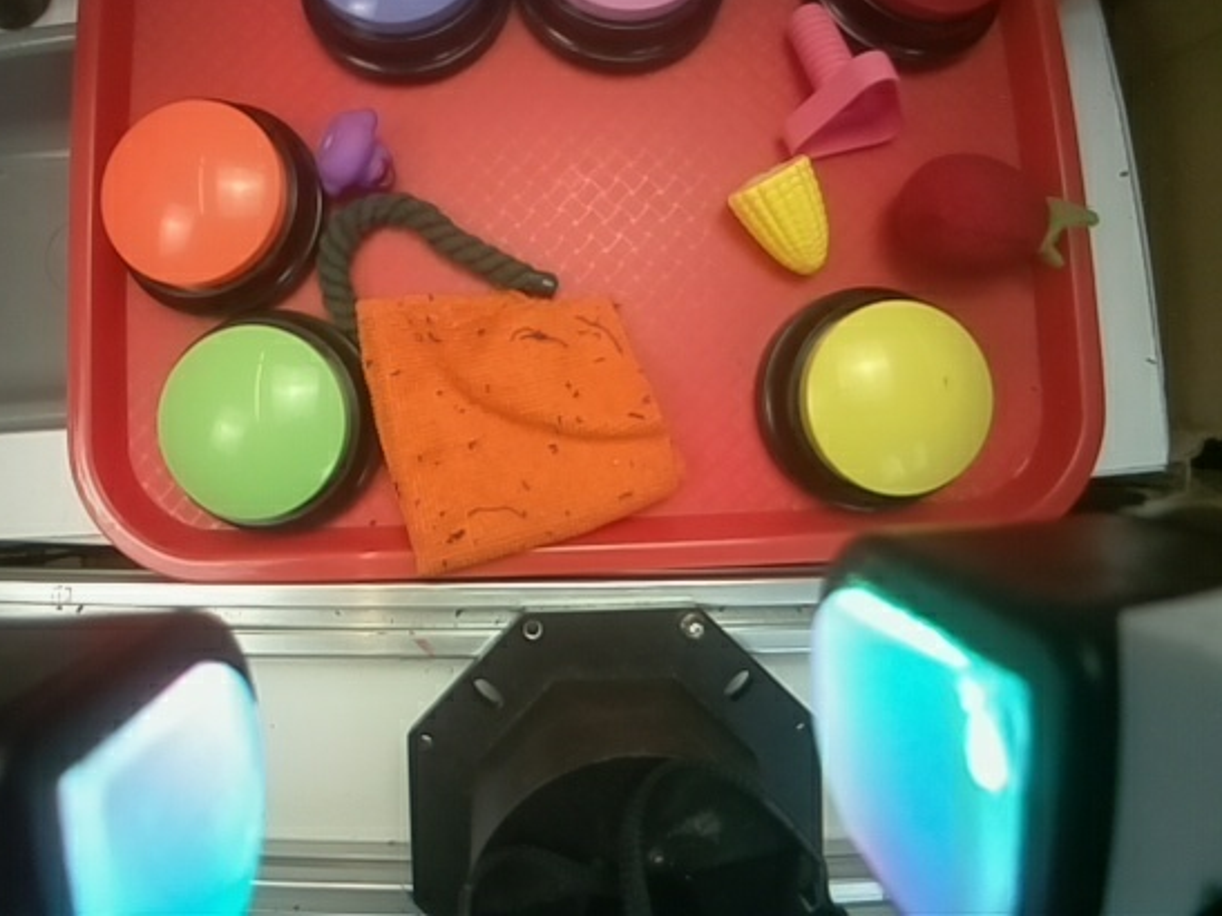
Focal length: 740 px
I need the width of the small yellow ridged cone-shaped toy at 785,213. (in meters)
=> The small yellow ridged cone-shaped toy at 785,213: about 0.030m.
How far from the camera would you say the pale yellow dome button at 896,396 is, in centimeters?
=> It's roughly 26.2cm from the lens.
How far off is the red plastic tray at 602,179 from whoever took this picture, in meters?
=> Somewhere near 0.300m.
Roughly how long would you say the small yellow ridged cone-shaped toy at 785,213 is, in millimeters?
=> Probably 44mm.
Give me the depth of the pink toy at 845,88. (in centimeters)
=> Around 26.6cm.
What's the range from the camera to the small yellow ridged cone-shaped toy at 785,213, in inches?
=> That's 10.9in.
